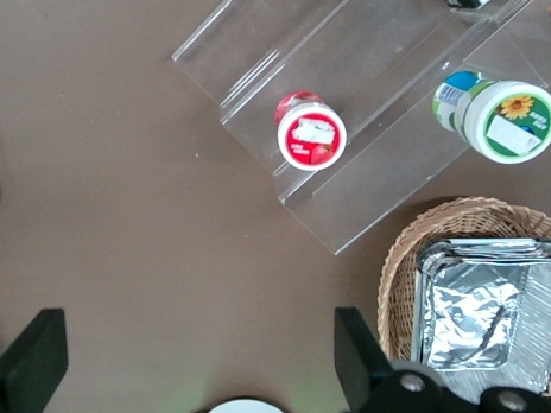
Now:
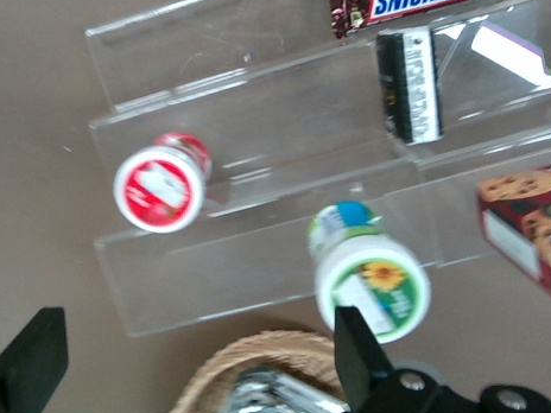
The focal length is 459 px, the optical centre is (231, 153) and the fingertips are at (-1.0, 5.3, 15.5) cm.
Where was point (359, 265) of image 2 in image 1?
[496, 107]
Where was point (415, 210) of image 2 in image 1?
[506, 55]
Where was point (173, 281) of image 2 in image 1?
[348, 199]
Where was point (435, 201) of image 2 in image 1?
[516, 40]
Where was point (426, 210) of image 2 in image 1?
[516, 49]
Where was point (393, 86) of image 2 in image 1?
out of view
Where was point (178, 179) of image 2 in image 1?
[323, 122]
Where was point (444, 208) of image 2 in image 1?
[526, 41]
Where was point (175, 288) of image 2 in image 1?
[351, 204]
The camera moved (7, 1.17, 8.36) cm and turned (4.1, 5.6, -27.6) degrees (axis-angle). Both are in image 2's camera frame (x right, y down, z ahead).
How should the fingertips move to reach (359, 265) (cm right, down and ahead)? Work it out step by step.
Match in image 1: (496, 107)
Lens distortion: small
Corrected for the turn = (496, 107) rotated by (-4.1, -5.6, 27.6) degrees = (426, 252)
Shift in x = 426 - 359 = 67 px
Pixels from centre = 426 - 231 = 195 px
Depth = (focal length * move right - pixels from centre * move ahead) / shift = (459 * 7 - 195 * 8.36) / 67 = (3213 - 1630.2) / 67 = 1582.8 / 67 = 23.6 cm
Right of the camera = (x - centre x) * depth / focal length = (359 - 231) * 23.6 / 459 = 6.6 cm
Down from the camera = (y - centre y) * depth / focal length = (265 - 153) * 23.6 / 459 = 5.8 cm
From the fingertips = (right, down, depth) - fingertips = (6.6, 5.8, 23.6) - (-1.0, 5.3, 15.5) = (7.6, 0.5, 8.1) cm
If I closed now, would that point be between the fingertips? no
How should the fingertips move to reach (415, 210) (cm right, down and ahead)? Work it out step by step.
Match in image 1: (506, 55)
Lens distortion: small, but there's too little parallax to triangulate reliably
Depth: about 30.9 cm
Right of the camera = (x - centre x) * depth / focal length = (415 - 231) * 30.9 / 459 = 12.4 cm
Down from the camera = (y - centre y) * depth / focal length = (210 - 153) * 30.9 / 459 = 3.8 cm
From the fingertips = (right, down, depth) - fingertips = (12.4, 3.8, 30.9) - (-1.0, 5.3, 15.5) = (13.4, -1.5, 15.4) cm
If I closed now, would that point be between the fingertips? no
